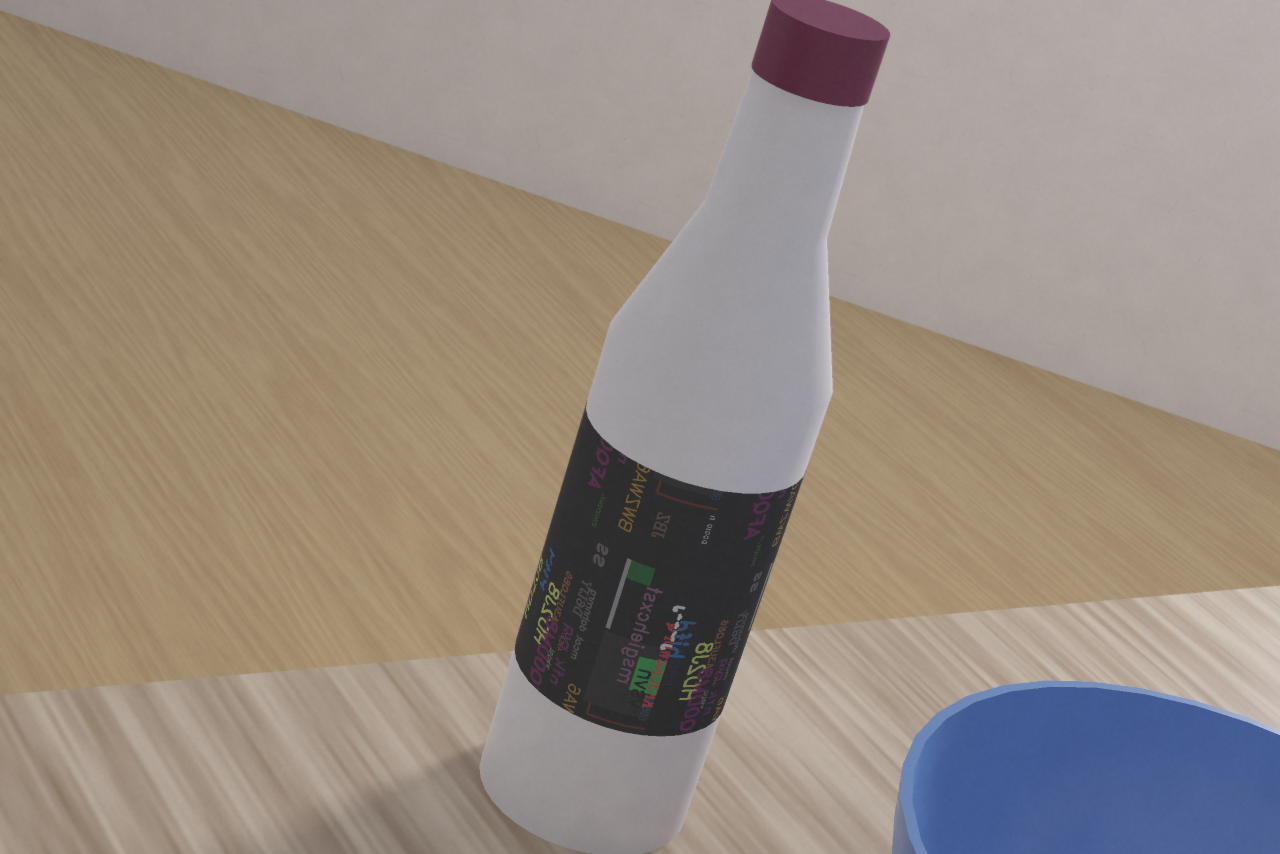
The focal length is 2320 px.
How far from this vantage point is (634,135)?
3.722 m

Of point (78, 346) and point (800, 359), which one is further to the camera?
point (78, 346)

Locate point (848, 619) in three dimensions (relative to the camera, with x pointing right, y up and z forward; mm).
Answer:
(250, -231, 2779)

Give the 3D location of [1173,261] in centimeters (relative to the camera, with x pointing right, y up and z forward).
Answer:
(83.2, 25.8, 361.3)

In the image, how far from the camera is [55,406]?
8.884ft

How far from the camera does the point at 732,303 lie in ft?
1.863

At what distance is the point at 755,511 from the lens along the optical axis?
23.15 inches

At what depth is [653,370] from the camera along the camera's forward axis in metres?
0.574

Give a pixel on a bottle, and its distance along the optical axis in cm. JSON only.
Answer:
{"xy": [686, 465], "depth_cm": 57.7}

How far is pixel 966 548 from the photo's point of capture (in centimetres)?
304.6

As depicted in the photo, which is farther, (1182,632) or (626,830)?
(1182,632)

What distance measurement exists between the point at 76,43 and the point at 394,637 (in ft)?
5.744

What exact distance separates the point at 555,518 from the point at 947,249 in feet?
10.258

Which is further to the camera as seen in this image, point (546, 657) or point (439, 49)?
point (439, 49)

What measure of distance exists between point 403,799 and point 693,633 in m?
0.095

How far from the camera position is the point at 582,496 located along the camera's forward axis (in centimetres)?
59.7

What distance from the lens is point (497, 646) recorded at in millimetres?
2503

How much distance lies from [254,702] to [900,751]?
204 mm
